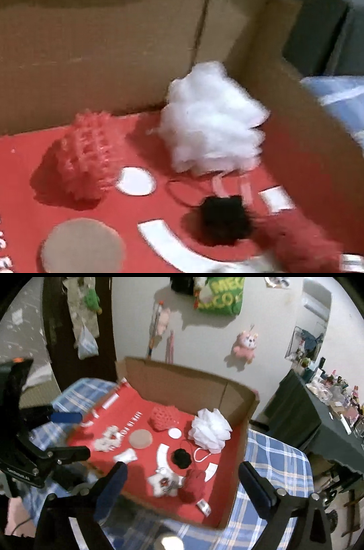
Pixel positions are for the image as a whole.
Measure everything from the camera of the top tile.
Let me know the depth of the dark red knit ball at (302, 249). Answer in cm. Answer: Approx. 28.7 centimeters
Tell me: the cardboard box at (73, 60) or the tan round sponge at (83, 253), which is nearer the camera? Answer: The tan round sponge
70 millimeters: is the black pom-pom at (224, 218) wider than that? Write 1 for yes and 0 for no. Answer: 0
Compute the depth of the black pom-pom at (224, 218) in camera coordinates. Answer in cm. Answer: Approx. 29.8 centimeters
